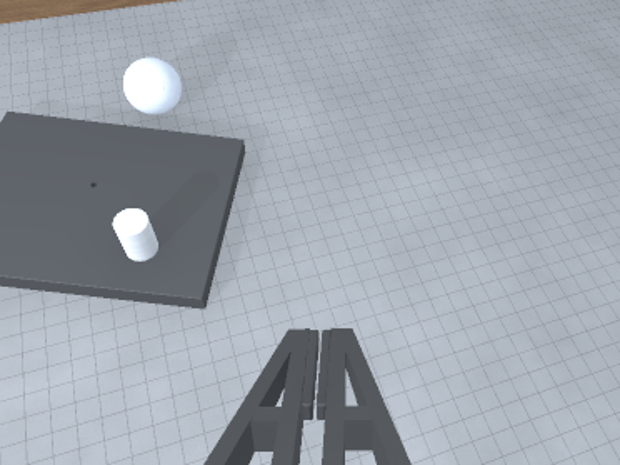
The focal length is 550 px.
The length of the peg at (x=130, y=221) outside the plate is 2.8 cm.
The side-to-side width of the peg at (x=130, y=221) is 1.9 cm.
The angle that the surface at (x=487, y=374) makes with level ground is 0°.
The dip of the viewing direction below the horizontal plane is 57°.
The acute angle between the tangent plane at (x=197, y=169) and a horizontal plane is 0°.
